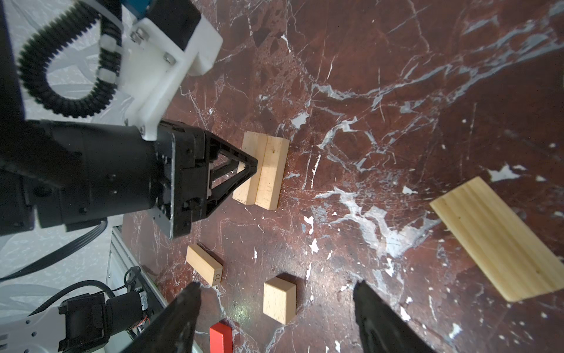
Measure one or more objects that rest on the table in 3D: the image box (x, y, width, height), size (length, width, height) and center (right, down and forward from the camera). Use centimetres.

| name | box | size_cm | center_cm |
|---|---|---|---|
| wooden block | [263, 277, 33, 47] | [3.1, 3.0, 2.0] | [-0.1, 11.9, 20.8] |

